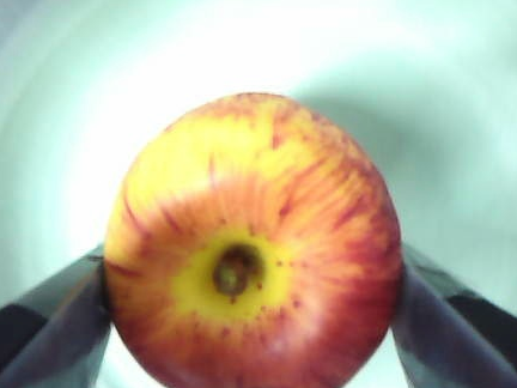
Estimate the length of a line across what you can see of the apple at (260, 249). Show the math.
Physical span ≈ 6.1 cm
Edge pixels: (104, 252), (400, 248)
Span in the image = √((400 - 104)² + (252 - 248)²) = 296 px
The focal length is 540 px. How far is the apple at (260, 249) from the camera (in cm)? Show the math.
Depth = focal length · physical span / span in the image = 540 · 6.1 / 296 = 11.1 cm
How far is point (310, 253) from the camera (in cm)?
10.4
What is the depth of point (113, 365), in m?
0.176
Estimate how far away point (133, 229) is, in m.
0.107
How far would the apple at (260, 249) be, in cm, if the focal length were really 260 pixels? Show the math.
Depth = focal length · physical span / span in the image = 260 · 6.1 / 296 = 5.4 cm
